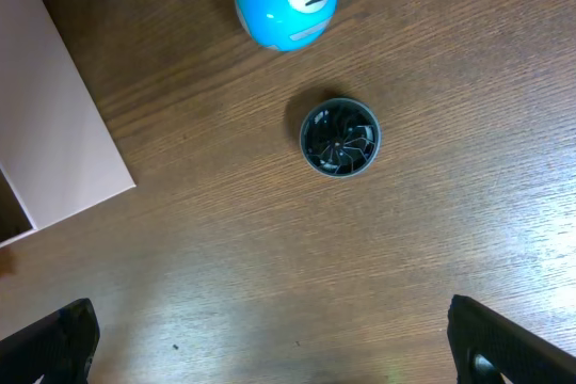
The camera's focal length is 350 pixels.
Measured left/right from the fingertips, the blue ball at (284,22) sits 1.1 centimeters to the right.
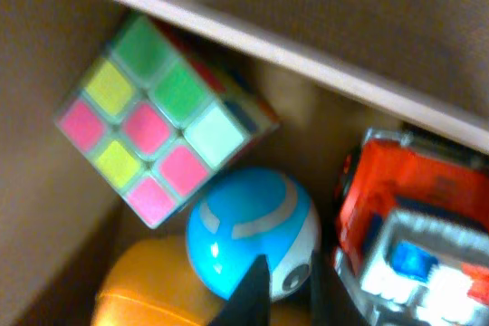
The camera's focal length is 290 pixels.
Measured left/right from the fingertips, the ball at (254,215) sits 1.2 centimeters to the left.
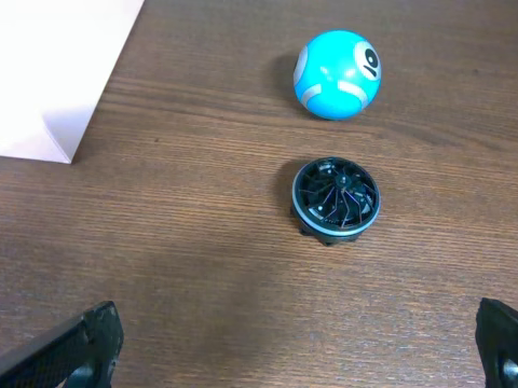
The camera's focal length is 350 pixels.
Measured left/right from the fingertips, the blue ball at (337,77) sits 3.0 centimeters to the right.
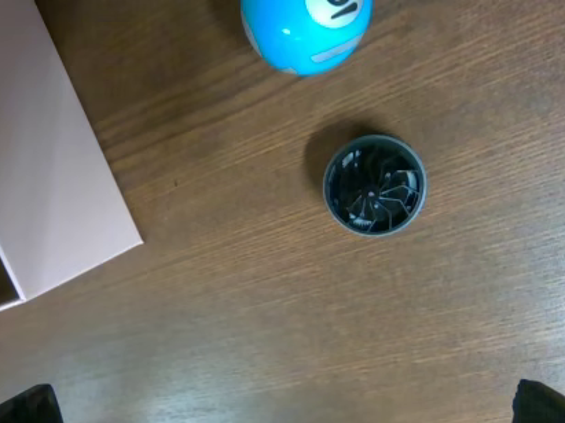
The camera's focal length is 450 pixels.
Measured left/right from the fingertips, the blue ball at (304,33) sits 1.2 centimeters to the right.
